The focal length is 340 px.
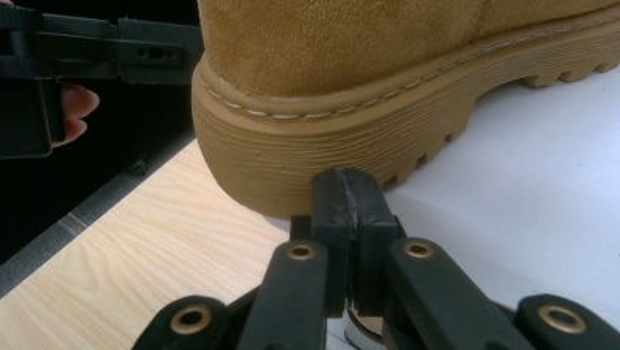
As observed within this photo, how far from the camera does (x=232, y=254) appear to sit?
0.329 meters

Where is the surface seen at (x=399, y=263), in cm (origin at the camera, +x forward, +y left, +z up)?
(6.7, -1.8, -1.8)

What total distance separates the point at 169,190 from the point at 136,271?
10.8cm

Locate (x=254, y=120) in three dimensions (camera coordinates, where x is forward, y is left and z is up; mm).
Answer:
(97, 16, 16)

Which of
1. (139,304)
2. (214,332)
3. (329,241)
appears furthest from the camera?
(139,304)

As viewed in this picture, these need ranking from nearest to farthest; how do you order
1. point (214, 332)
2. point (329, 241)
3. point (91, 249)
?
1. point (214, 332)
2. point (329, 241)
3. point (91, 249)

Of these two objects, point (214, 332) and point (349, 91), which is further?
point (349, 91)

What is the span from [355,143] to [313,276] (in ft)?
0.158

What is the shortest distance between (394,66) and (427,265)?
2.22 inches

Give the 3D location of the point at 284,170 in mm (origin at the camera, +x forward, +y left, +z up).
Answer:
(105, 8, 1)

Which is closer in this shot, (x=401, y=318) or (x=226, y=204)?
(x=401, y=318)

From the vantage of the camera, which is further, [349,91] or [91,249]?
[91,249]

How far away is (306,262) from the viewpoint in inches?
2.62

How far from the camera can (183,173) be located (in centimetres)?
42.6

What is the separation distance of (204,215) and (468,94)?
12.08 inches

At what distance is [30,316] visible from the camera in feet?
1.036

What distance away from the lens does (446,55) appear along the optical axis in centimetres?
11.0

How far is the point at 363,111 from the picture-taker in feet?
0.315

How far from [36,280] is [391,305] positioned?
0.411m

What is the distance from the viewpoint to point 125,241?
362mm

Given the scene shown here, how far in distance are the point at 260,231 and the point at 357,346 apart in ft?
0.488

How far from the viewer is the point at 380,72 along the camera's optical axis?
0.307ft

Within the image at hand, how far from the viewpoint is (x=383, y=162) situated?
118 millimetres
